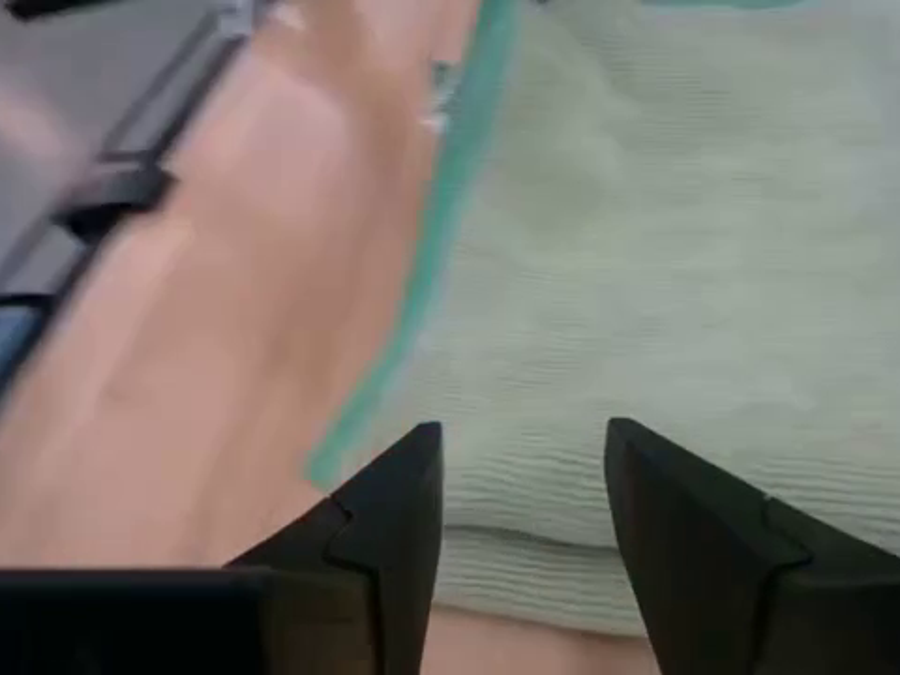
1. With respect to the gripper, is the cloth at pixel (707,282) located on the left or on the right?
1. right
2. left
1.
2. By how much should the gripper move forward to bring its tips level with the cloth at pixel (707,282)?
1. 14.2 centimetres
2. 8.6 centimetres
2.
